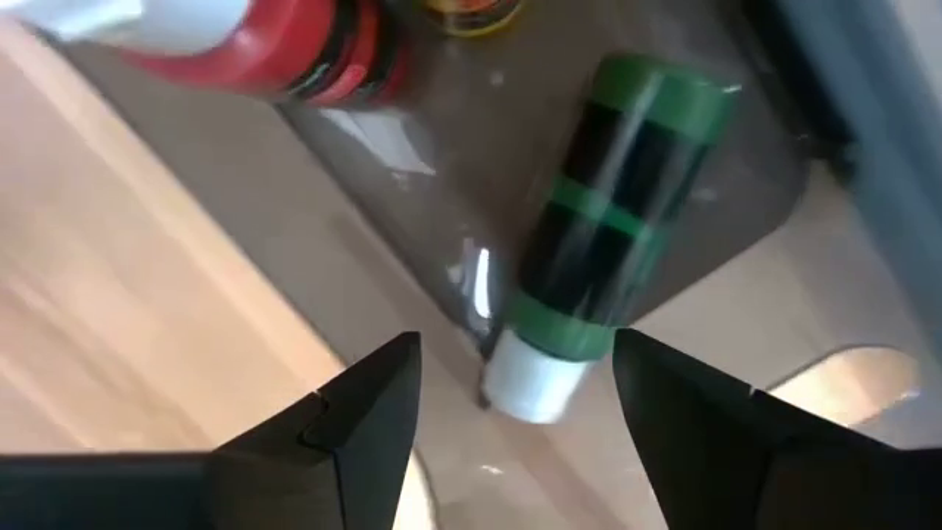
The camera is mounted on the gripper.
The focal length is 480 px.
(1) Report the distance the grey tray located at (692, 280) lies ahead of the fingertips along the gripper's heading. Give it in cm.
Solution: Roughly 5.0 cm ahead of the tips.
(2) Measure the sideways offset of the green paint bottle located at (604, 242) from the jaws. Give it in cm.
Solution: Looks like 2.2 cm to the right.
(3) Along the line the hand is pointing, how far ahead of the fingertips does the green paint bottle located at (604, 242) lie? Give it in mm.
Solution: About 25 mm, forward only.
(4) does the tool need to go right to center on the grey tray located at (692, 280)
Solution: yes
